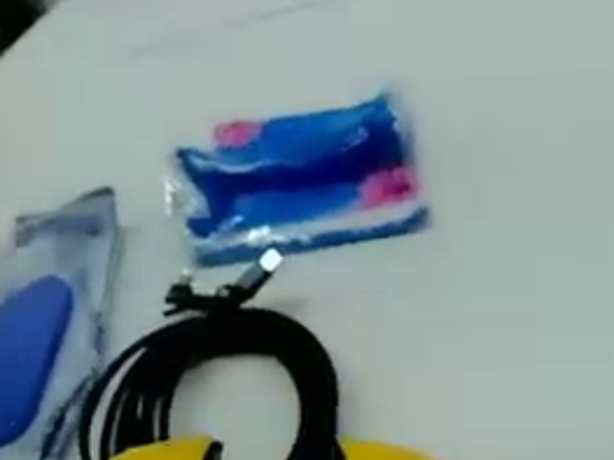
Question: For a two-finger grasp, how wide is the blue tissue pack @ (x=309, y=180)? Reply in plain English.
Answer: Around 136 millimetres, I'd say.

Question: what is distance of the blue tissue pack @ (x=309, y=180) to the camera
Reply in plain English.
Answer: Close to 265 millimetres.

